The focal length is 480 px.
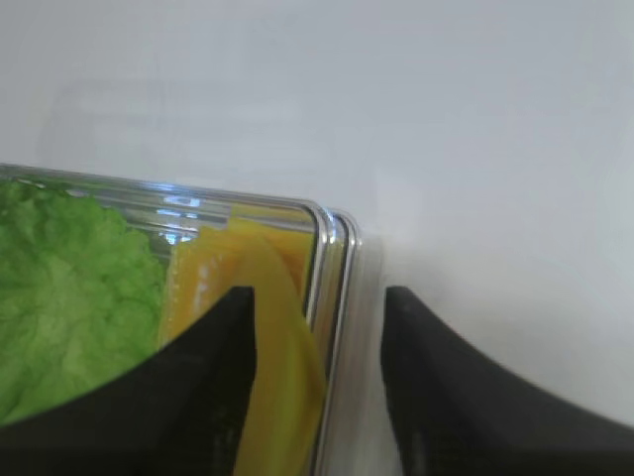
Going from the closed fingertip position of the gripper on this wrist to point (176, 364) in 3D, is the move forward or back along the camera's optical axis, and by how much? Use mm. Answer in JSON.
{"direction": "back", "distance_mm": 43}

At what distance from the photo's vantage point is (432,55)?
20.3 cm

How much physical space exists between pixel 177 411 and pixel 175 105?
0.734ft

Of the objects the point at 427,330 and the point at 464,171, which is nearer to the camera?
the point at 427,330

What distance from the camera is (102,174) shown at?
0.914 feet

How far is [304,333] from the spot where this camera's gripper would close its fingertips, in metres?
0.020

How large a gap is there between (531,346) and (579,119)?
0.276 ft

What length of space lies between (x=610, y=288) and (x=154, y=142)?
223mm

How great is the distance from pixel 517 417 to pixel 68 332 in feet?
0.720

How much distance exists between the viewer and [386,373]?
0.369 ft

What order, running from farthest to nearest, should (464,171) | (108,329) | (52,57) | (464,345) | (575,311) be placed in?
(52,57)
(108,329)
(464,171)
(575,311)
(464,345)

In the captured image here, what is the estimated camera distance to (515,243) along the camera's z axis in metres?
0.182

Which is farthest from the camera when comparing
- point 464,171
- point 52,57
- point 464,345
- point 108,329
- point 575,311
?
point 52,57

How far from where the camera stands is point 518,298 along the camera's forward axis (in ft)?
0.590

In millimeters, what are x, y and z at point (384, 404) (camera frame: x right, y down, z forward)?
(26, 73, 197)

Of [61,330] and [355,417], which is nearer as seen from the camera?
[355,417]

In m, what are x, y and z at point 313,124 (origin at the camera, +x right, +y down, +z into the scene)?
(-0.003, -0.046, 0.224)

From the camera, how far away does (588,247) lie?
172 mm

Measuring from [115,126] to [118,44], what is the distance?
0.049 metres

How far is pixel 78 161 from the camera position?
28.8 centimetres

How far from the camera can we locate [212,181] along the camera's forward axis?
244 millimetres

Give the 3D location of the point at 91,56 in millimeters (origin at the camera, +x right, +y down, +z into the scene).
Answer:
(-137, -100, 293)

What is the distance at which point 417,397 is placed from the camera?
8.8cm

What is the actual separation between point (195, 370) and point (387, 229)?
13.7 centimetres

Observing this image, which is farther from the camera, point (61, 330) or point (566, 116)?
point (61, 330)

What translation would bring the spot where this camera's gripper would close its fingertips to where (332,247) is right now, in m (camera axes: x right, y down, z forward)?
(0.004, -0.018, 0.023)

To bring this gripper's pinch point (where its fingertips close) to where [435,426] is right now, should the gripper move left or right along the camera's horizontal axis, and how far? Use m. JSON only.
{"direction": "right", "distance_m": 0.018}
